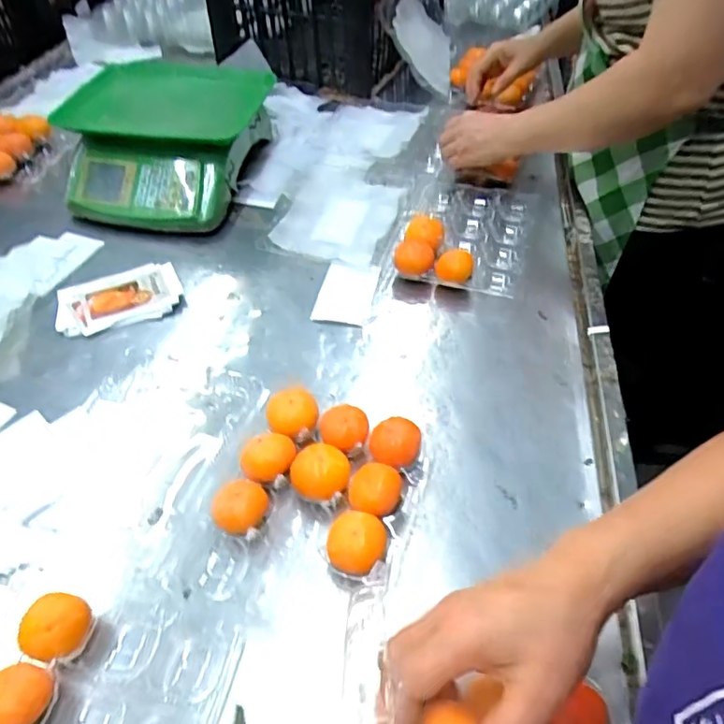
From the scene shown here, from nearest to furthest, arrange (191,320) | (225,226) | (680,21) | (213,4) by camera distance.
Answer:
(680,21) < (191,320) < (225,226) < (213,4)

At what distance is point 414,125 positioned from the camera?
0.98 meters

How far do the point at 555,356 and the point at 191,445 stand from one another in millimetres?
404

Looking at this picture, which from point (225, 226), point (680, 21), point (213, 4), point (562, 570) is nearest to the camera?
point (562, 570)

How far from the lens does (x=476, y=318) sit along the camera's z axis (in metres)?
0.68

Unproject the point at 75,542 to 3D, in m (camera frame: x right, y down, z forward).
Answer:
(-0.254, 0.160, 0.496)

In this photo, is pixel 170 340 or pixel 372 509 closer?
pixel 372 509

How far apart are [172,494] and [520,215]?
0.58 m

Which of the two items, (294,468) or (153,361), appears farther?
(153,361)

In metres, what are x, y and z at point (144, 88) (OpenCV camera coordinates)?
(-0.335, -0.421, 0.861)

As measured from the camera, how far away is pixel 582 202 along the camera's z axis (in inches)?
30.62

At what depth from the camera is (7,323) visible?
662mm

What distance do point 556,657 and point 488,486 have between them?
23.5 cm

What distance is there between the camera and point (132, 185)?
807 millimetres

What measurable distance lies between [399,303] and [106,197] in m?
0.46

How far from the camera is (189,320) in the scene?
69.6 cm

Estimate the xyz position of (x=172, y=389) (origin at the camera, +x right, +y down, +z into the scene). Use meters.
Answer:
(-0.204, 0.030, 0.604)

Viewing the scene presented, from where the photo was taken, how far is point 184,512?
496mm

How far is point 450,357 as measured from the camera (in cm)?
63.1

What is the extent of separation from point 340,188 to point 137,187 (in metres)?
0.29

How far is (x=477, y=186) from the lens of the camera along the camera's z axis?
858 mm

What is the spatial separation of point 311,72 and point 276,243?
1.852ft

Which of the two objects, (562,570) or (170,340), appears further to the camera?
(170,340)
